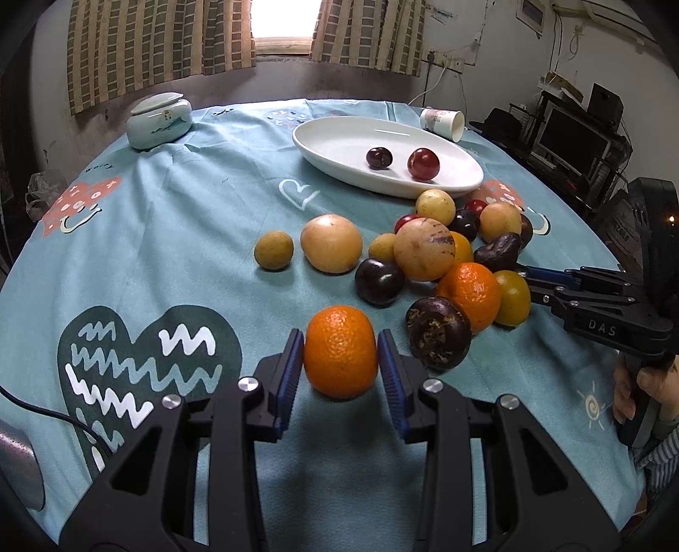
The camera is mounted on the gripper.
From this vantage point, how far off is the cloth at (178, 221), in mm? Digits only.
206
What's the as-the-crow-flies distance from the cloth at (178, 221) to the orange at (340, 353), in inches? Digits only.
7.8
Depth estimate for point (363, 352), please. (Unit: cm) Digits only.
10.6
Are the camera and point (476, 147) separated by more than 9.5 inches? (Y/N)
Y
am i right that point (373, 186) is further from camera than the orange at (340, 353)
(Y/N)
Y
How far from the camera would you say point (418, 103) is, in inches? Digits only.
40.1
